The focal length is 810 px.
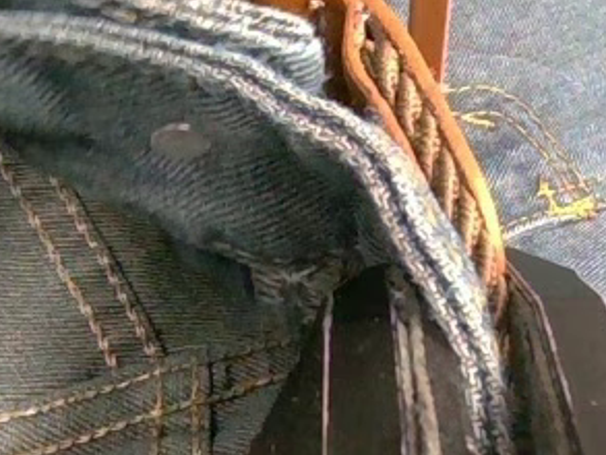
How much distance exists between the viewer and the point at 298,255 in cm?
9.6

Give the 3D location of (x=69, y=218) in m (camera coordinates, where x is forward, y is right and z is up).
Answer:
(0.132, -0.036, 0.001)

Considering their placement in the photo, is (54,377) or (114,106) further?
(54,377)

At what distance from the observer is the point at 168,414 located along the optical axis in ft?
0.390

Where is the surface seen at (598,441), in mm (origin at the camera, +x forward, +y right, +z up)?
(59, 22, -16)

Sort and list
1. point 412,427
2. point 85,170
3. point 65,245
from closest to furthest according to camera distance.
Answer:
point 412,427, point 85,170, point 65,245

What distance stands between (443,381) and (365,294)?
0.034ft

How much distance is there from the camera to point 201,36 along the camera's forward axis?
75mm

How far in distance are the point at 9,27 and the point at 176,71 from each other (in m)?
0.016

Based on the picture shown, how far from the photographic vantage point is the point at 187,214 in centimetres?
9.8

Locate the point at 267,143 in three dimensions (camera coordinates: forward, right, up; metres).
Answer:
(0.081, -0.003, 0.008)

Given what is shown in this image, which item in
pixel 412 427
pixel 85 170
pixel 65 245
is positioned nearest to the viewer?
pixel 412 427

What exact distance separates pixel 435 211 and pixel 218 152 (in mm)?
25

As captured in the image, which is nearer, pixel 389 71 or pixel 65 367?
pixel 389 71

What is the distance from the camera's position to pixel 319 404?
0.211 feet

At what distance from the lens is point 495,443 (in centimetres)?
6.6

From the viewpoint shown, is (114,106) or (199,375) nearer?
(114,106)

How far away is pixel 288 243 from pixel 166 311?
3.8 cm

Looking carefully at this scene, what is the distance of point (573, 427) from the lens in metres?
0.060

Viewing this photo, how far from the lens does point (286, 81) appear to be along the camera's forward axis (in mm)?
75

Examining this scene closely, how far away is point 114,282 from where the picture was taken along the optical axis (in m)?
0.128

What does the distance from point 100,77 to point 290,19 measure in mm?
19

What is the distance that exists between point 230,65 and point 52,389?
6.5cm
